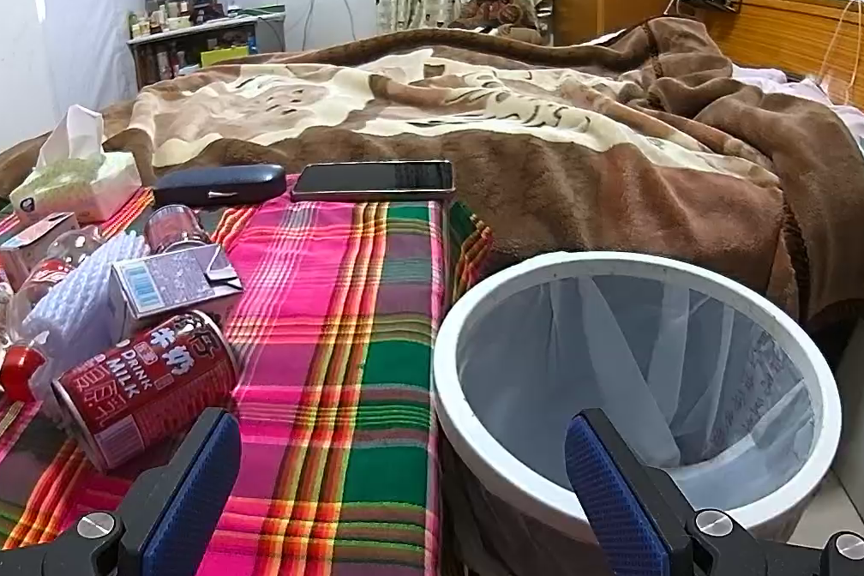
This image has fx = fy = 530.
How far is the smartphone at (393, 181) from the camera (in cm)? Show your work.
True size ~ 15.3 cm
Edges: (296, 183), (453, 180)
Size in the image = sqrt((453 - 296)**2 + (183 - 180)**2) = 157 px
Distance = focal length * true size / size in the image = 530 * 15.3 / 157 = 51.6 cm
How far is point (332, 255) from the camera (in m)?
0.392
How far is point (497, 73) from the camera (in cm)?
127.7
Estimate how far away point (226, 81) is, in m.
1.522
